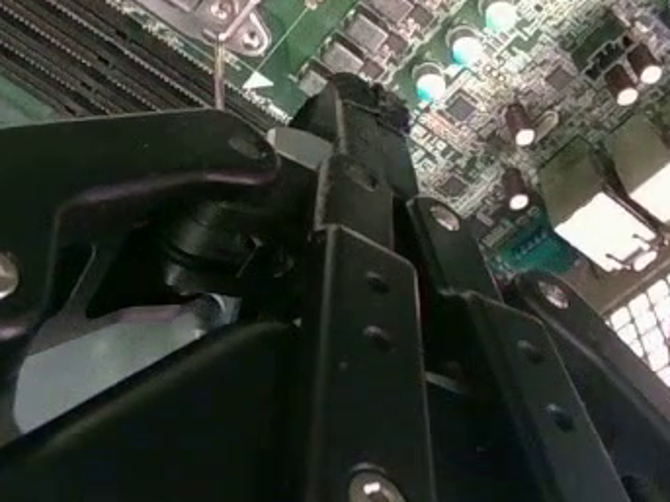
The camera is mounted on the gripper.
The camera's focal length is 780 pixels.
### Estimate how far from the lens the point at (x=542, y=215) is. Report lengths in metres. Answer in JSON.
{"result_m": 0.24}

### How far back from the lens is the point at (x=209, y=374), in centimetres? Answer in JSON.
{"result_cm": 8}

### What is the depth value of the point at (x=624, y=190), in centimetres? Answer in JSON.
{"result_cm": 21}

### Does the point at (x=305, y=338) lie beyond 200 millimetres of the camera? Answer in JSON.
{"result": false}

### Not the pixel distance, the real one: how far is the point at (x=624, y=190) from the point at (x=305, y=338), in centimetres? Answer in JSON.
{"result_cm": 15}

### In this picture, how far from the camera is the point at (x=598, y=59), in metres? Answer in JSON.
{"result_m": 0.20}

